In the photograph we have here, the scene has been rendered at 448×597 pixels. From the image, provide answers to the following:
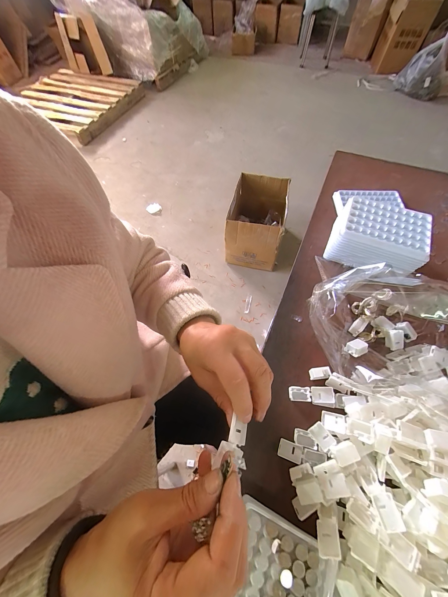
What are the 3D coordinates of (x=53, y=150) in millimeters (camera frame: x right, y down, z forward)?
(-143, -124, 186)

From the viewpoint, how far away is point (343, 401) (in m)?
0.29

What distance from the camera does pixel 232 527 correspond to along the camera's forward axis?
133 mm

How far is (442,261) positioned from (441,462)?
0.34 m

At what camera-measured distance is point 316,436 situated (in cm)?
26.9

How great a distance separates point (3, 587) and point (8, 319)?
19.7cm

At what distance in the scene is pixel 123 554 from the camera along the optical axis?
0.14 m

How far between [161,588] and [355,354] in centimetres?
29.3

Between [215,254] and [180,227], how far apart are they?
0.31 metres

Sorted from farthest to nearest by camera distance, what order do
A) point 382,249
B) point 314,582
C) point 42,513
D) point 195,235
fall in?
point 195,235 > point 382,249 > point 314,582 > point 42,513

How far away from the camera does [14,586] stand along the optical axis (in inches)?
6.19

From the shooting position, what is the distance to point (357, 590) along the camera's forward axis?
20.0cm

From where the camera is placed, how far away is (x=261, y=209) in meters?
1.29

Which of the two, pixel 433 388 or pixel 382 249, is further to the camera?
pixel 382 249

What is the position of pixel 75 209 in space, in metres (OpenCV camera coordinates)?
(-0.130, -0.078, 0.195)

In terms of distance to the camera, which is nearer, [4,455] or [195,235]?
[4,455]

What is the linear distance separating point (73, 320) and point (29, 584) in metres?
0.18

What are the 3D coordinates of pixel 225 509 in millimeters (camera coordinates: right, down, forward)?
(1, 133, 140)

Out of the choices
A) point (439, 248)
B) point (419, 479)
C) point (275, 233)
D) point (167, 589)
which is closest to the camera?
point (167, 589)

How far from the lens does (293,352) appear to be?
331mm

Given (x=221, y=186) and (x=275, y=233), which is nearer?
(x=275, y=233)

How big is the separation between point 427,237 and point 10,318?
0.50 metres

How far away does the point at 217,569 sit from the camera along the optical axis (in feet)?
0.40
